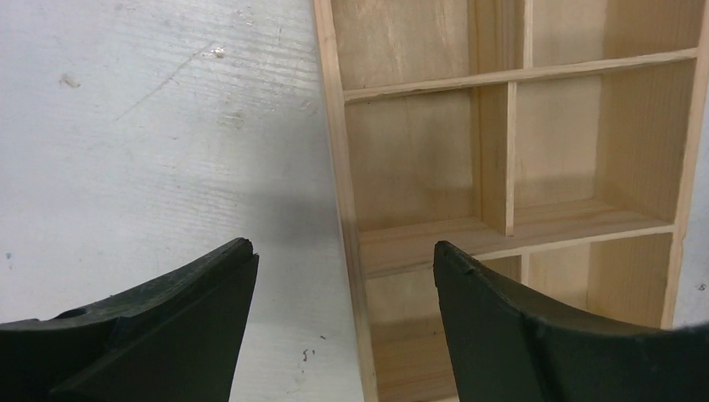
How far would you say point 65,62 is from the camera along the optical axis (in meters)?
0.172

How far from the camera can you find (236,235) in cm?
20.2

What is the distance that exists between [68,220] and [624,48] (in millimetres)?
299

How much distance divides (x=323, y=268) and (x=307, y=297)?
2.1 centimetres

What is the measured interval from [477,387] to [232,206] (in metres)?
0.149

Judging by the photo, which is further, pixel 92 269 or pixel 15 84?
pixel 92 269

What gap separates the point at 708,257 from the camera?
241mm

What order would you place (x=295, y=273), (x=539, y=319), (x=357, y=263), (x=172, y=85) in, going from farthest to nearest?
1. (x=295, y=273)
2. (x=172, y=85)
3. (x=357, y=263)
4. (x=539, y=319)

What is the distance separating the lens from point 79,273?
197mm

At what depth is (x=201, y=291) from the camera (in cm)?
9.8

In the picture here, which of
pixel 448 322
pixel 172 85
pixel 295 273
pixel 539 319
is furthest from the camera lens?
pixel 295 273

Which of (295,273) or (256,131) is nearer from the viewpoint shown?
(256,131)

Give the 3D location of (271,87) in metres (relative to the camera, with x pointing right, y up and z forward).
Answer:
(-0.042, 0.057, 0.185)

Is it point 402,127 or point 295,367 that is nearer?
point 402,127

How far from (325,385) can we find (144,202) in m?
0.154

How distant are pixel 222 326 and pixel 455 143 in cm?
14.9

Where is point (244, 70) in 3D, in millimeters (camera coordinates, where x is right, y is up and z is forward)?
(-54, 64, 181)

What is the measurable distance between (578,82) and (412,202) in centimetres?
11.3

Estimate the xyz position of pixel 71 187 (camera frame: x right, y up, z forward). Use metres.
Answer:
(-0.145, 0.007, 0.186)

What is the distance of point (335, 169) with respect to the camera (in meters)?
0.146

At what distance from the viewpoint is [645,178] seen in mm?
181

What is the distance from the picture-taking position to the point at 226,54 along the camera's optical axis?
0.179 metres

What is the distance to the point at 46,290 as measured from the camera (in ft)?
0.649
